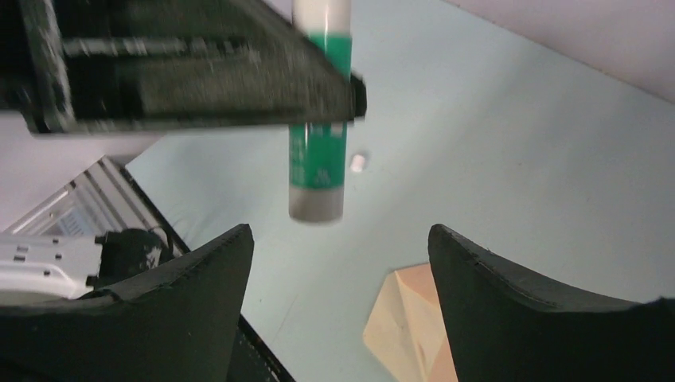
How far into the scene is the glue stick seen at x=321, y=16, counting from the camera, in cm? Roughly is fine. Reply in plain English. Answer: The estimated depth of the glue stick seen at x=321, y=16 from the camera is 10 cm.
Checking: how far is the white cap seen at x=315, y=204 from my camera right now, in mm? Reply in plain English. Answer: Along the camera's viewing axis, the white cap seen at x=315, y=204 is 115 mm out.
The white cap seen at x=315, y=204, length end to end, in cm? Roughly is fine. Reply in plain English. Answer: The actual length of the white cap seen at x=315, y=204 is close to 2 cm.
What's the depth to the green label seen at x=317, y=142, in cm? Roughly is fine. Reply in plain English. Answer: The estimated depth of the green label seen at x=317, y=142 from the camera is 11 cm.
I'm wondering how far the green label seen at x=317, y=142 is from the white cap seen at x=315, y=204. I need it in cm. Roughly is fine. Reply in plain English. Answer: The straight-line distance between the white cap seen at x=315, y=204 and the green label seen at x=317, y=142 is 2 cm.
